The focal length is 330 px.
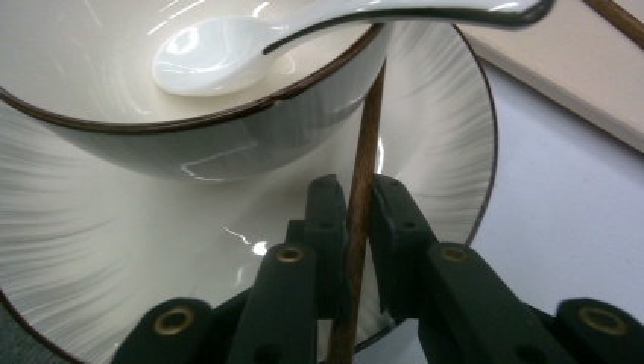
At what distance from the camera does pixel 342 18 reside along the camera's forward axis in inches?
2.93

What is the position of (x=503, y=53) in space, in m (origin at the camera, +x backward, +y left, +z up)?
(-0.154, -0.085, 0.060)

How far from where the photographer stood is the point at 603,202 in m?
0.134

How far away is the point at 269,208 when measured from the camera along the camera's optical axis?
0.130 m

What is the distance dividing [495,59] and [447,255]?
0.128m

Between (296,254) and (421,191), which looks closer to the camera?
(296,254)

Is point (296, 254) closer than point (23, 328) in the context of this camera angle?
Yes

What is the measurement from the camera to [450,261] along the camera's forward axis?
67mm

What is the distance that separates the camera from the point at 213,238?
0.410ft

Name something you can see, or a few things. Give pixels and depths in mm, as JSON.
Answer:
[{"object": "ribbed plate", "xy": [456, 137], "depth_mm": 124}]

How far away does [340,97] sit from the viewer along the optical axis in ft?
0.268

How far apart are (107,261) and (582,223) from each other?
0.183m

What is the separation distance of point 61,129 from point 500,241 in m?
0.143

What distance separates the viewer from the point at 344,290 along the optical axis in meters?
0.081

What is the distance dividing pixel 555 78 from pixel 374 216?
0.133 m

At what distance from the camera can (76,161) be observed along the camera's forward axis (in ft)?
0.443

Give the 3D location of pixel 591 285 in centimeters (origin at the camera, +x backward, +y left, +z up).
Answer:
(-12.1, -10.0, -3.8)

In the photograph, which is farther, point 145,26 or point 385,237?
point 145,26
